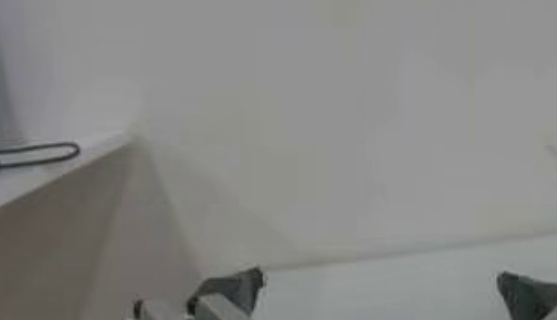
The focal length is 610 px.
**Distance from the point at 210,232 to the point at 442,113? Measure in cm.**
Around 33.1 cm, point to point.

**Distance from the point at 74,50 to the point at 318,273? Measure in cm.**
Around 40.9 cm, point to point.

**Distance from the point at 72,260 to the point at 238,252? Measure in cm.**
Around 23.1 cm, point to point.

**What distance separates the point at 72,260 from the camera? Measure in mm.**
Roughly 858 mm.

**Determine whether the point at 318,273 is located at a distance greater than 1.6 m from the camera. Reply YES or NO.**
NO

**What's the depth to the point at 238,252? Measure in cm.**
About 79.7 cm.

